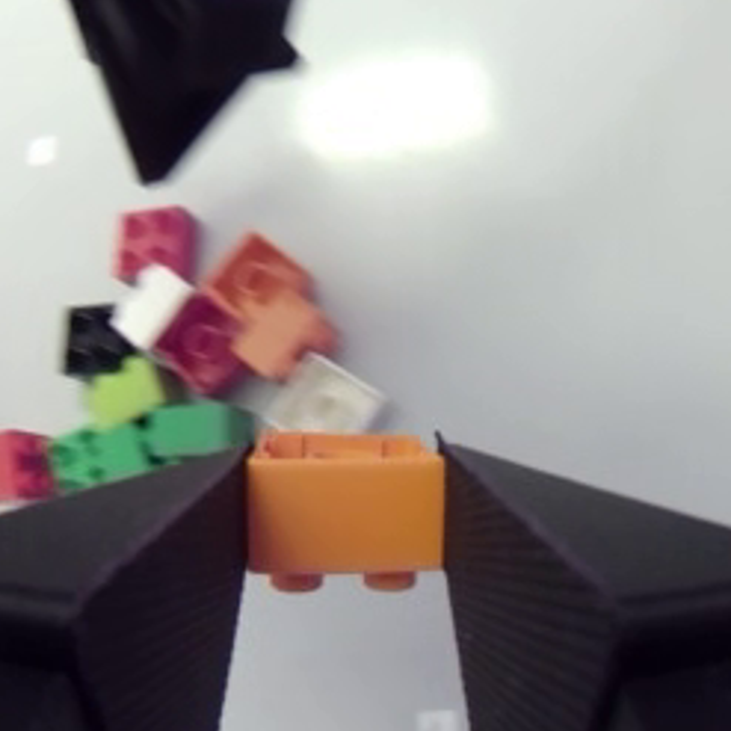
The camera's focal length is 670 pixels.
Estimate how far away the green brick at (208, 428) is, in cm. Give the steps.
True span ~ 4.1 cm
Edge pixels: (146, 436), (251, 423)
Span in pixels = sqrt((251 - 146)**2 + (436 - 423)**2) = 106 px
Depth = focal length * true span / span in pixels = 670 * 4.1 / 106 = 25.9 cm
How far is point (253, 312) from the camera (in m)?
0.26
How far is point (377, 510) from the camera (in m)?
0.10
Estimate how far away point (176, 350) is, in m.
0.27
